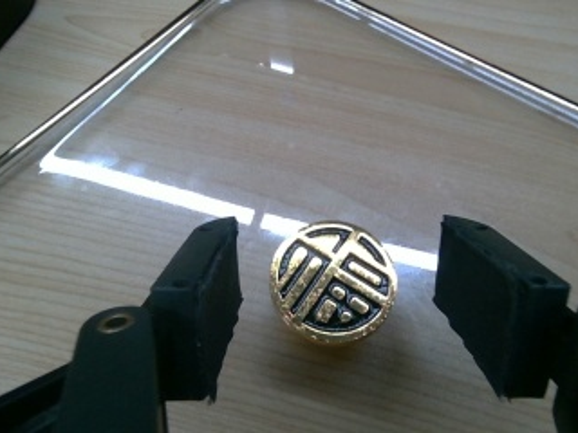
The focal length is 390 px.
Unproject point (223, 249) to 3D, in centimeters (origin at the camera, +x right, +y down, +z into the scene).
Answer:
(-1.4, 0.7, 8.4)

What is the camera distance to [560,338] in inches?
2.63

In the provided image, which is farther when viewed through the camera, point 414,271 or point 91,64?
point 91,64

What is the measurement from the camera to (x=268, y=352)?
4.78 inches

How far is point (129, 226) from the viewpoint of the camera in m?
0.141

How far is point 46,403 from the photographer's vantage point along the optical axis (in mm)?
62

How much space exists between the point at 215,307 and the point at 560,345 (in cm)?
6.3

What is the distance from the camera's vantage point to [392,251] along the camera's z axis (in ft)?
0.445

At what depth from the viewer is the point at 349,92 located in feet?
0.551

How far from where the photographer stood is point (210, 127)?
16.1cm

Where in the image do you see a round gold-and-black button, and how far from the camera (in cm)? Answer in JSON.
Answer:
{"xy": [333, 280], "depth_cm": 10.3}

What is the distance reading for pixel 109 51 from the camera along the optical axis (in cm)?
18.1

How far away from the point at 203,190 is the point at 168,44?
0.267 ft

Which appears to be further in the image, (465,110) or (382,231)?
(465,110)

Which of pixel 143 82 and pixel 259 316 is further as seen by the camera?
pixel 143 82

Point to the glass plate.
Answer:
(302, 109)

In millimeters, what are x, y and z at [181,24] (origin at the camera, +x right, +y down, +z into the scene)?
(-51, -92, 188)

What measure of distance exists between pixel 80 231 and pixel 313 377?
3.72 inches

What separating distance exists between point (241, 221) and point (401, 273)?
0.059m
